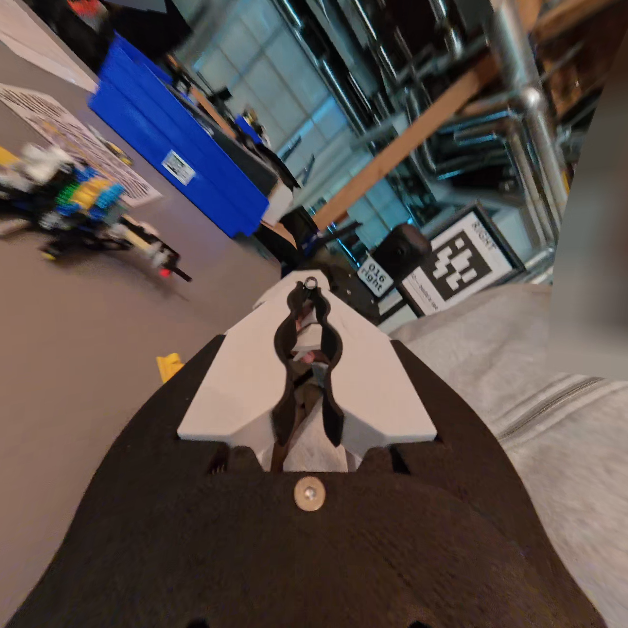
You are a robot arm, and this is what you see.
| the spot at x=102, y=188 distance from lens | 0.179 m |
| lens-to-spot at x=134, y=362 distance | 0.177 m |
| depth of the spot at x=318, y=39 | 4.840 m |
